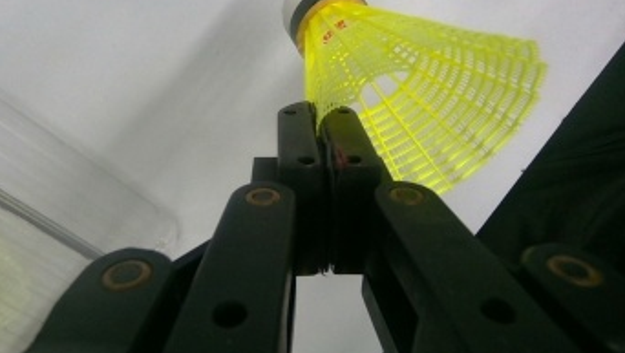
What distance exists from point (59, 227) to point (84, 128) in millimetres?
44

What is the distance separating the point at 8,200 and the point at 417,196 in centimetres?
16.7

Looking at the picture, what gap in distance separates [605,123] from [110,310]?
0.351 metres

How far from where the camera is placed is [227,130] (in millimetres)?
178

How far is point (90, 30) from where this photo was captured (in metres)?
0.155

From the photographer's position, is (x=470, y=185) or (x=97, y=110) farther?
(x=470, y=185)

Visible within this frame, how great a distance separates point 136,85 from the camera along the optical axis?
0.538 feet

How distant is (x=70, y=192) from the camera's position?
0.540ft

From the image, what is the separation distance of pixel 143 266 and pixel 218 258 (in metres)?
0.012

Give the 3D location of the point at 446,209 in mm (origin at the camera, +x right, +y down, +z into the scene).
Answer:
(25, 6, 77)

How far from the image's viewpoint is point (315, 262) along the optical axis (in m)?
0.090

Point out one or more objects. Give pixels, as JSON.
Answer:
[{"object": "yellow shuttlecock", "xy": [415, 97]}, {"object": "clear plastic tray", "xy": [42, 196]}]

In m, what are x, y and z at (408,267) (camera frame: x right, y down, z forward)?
(0.015, 0.015, 0.065)

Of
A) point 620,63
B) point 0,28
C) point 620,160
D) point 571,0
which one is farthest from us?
point 620,160

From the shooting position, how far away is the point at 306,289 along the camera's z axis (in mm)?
204

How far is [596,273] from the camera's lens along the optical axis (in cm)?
6.3

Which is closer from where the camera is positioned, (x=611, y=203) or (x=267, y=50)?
(x=267, y=50)

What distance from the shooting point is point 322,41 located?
0.359 ft
